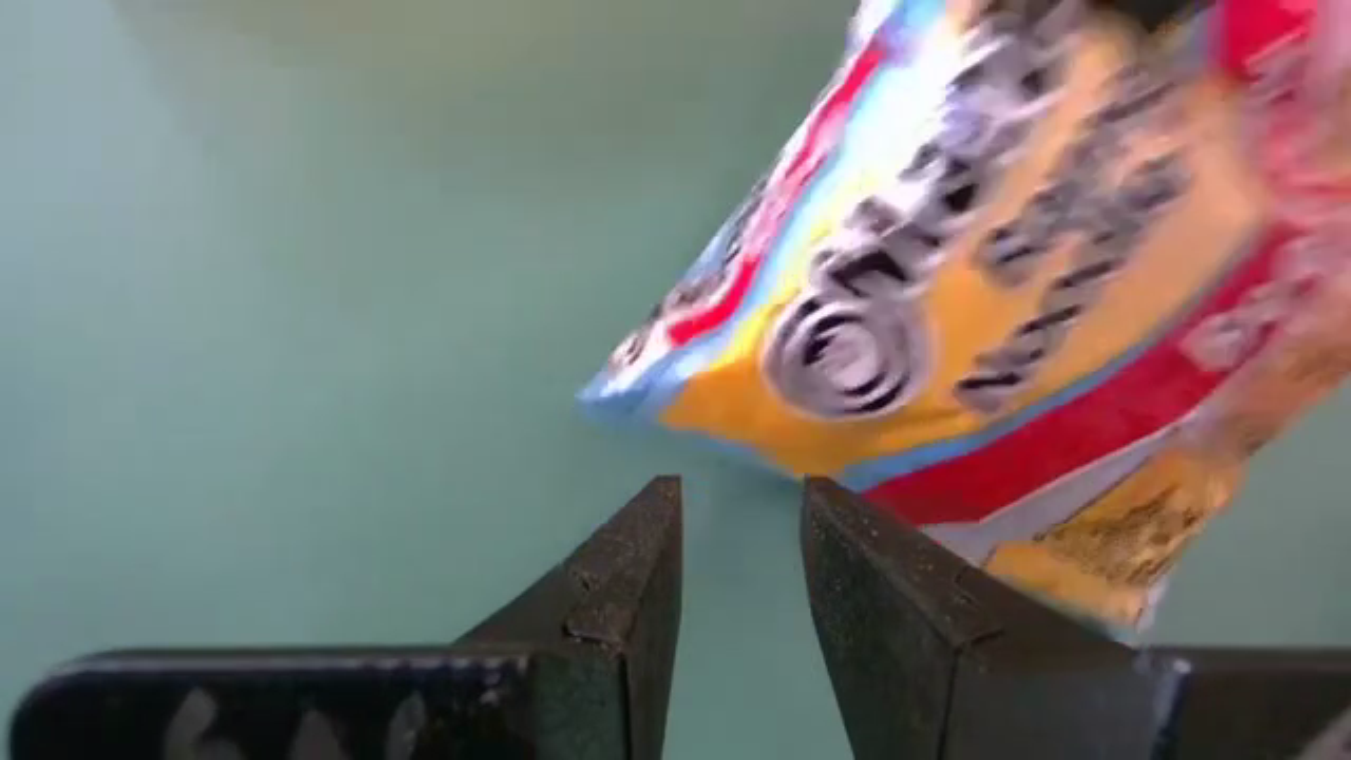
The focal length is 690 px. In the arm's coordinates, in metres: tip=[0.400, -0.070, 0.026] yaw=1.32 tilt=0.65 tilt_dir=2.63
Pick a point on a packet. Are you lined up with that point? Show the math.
Packet: pixel (1001, 319)
Where the gripper would land if it went straight down: (704, 521)
Gap right in the image ≈ 0.031 m
Gap up in the image ≈ 0.024 m
Image right, in the arm's axes = (cos(yaw), sin(yaw)) = (cos(1.32), sin(1.32)) = (0.248, 0.969)
Image up, in the arm's axes = (-sin(yaw), cos(yaw)) = (-0.969, 0.248)
Move = gap right · image right + gap up · image up = 0.031 · (0.248, 0.969) + 0.024 · (-0.969, 0.248) = (-0.016, 0.036) m
New position = tip + move = (0.400, -0.070) + (-0.016, 0.036) = (0.384, -0.034) m
Distance to move = √((-0.016)² + 0.036²) = 0.039 m
Lined up (within 0.02 m)? 0.039 ≥ 0.02, so no
